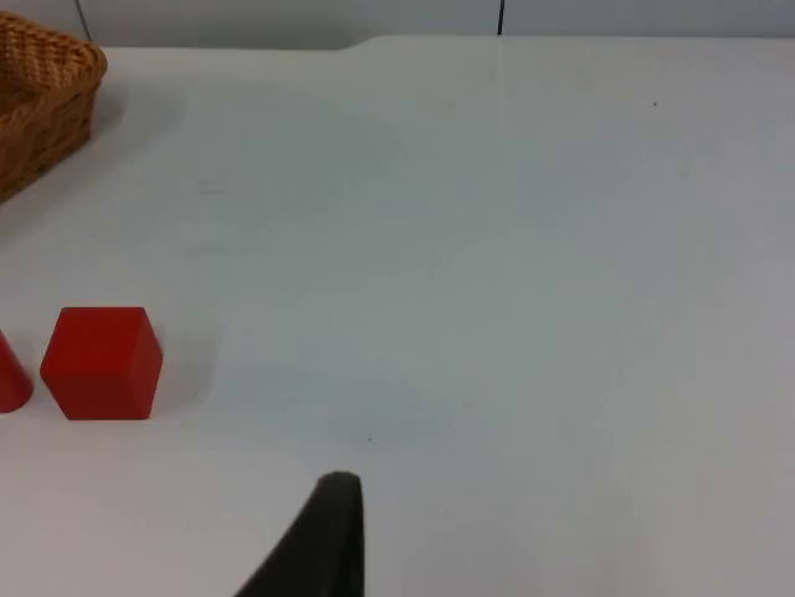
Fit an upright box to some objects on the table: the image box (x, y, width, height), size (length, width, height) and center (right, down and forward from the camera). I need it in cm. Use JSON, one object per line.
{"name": "red cube", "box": [41, 307, 122, 112], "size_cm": [4.9, 4.7, 5.0], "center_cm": [-16.8, 4.1, 44.4]}

